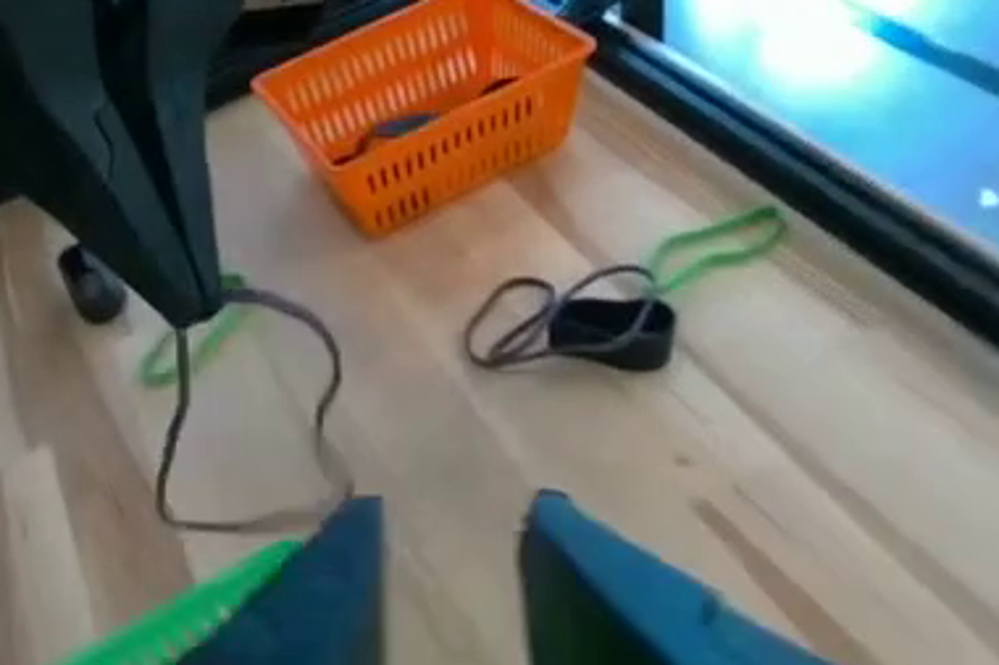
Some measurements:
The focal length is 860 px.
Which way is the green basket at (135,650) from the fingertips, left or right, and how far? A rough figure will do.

Left by 0.09 metres.

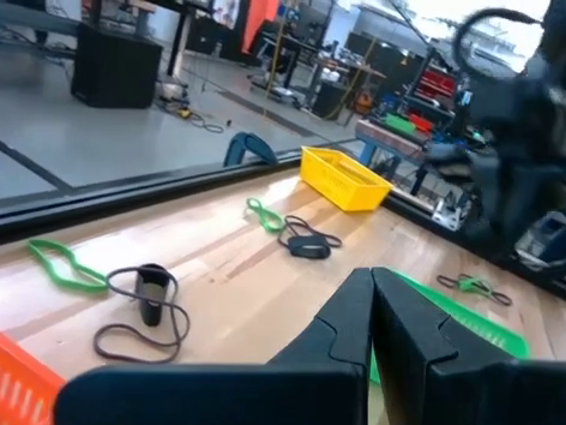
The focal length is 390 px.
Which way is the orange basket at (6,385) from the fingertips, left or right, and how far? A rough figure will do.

Left by 0.16 metres.

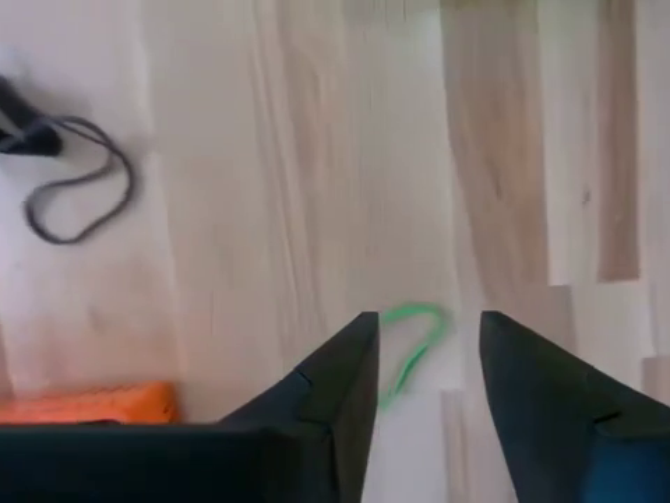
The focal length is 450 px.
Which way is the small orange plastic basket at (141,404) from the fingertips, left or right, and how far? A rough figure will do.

Left by 0.12 metres.

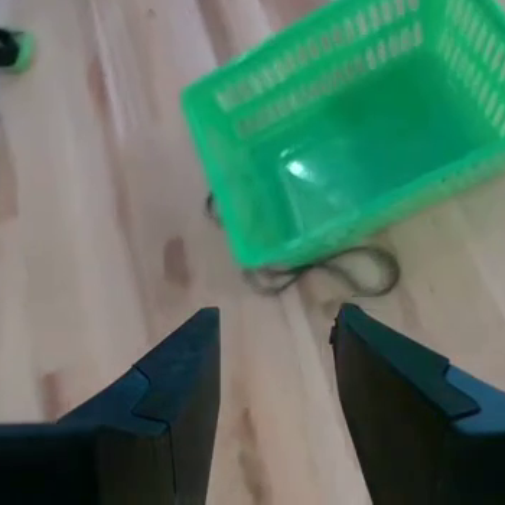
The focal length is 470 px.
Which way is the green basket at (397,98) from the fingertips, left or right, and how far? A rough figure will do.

Right by 0.08 metres.

